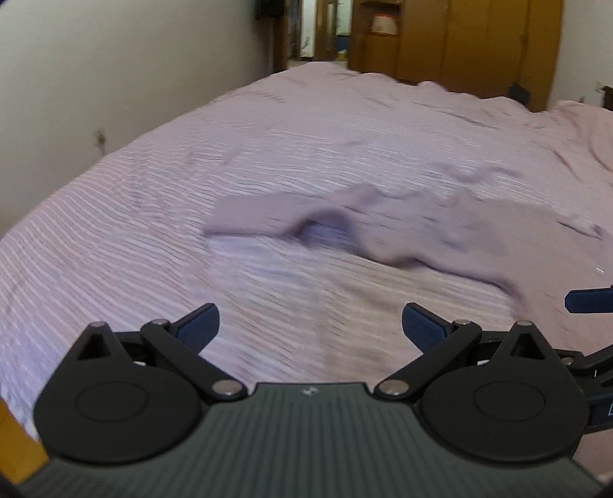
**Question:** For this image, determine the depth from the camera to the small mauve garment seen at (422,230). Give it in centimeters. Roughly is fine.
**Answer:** 32 cm

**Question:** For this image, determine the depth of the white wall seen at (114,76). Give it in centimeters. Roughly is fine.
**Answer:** 119 cm

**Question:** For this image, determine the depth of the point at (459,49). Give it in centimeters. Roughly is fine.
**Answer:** 200 cm

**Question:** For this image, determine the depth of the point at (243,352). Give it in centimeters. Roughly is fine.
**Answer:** 20 cm

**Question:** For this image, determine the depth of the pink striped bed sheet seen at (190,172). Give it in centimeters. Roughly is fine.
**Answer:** 39 cm

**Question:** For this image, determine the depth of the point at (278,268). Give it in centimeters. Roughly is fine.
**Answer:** 27 cm

